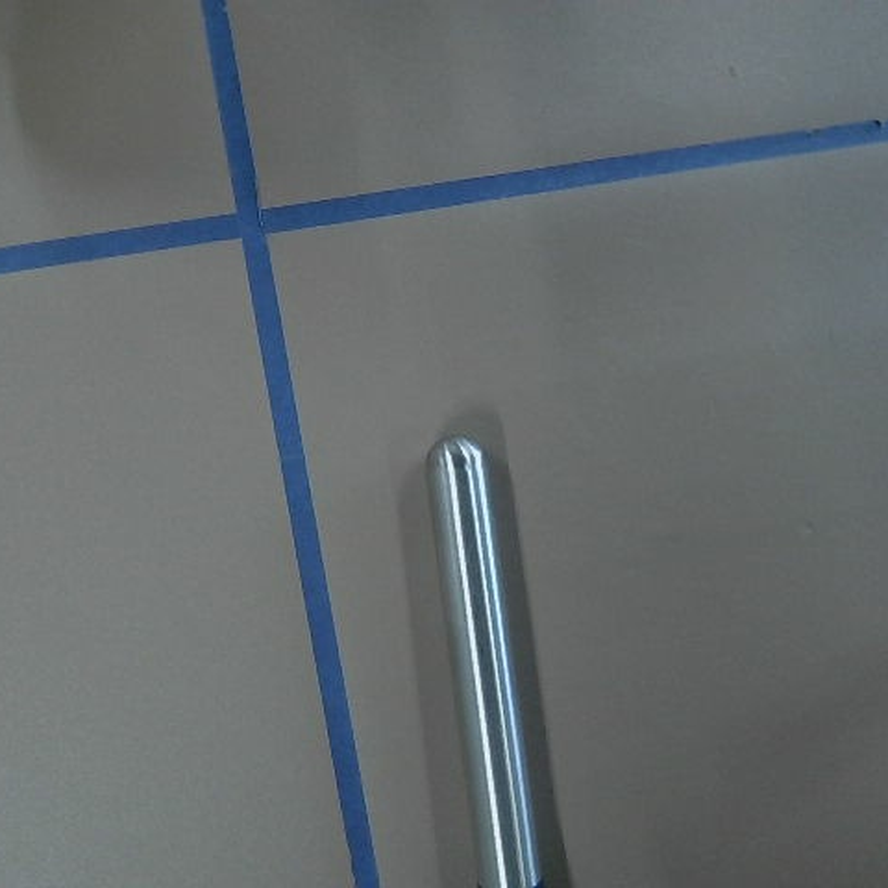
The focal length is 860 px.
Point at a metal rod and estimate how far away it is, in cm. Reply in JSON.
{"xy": [457, 470], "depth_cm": 33.5}
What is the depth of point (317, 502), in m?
0.342
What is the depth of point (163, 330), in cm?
33.5
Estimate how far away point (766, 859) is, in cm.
36.0
